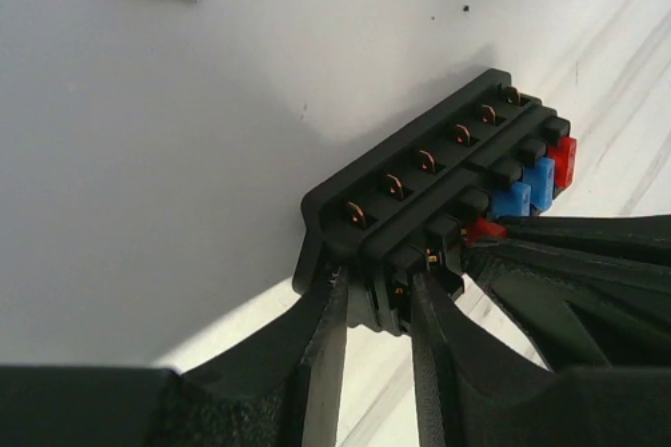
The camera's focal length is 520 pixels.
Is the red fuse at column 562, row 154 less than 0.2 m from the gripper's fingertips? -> Yes
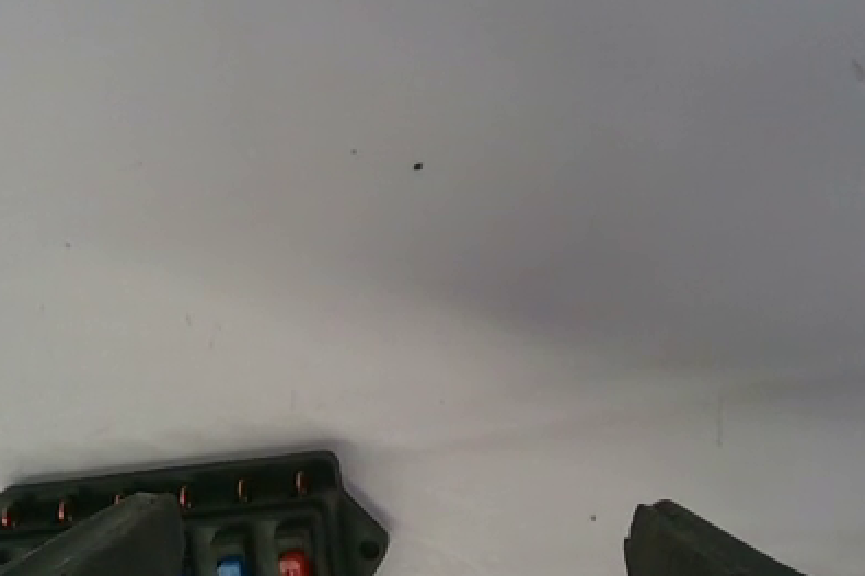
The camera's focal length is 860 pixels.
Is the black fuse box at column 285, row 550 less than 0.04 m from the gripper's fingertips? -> No
